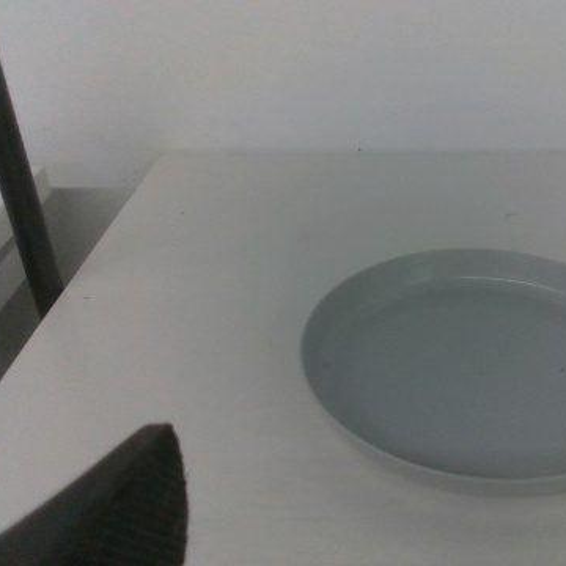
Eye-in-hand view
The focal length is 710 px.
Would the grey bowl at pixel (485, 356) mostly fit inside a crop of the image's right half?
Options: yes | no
yes
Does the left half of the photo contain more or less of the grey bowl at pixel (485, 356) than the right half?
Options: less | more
less
